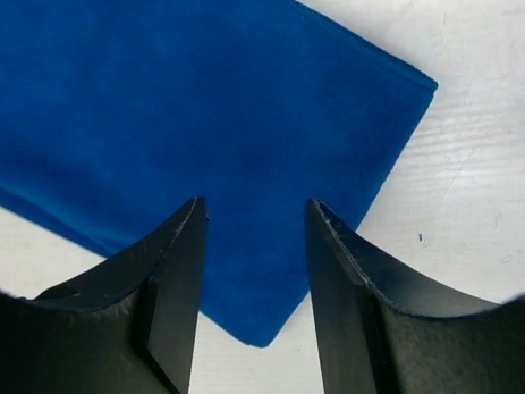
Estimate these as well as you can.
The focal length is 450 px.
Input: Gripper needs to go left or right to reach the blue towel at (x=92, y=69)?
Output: left
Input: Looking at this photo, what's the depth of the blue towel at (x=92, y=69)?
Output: 211mm
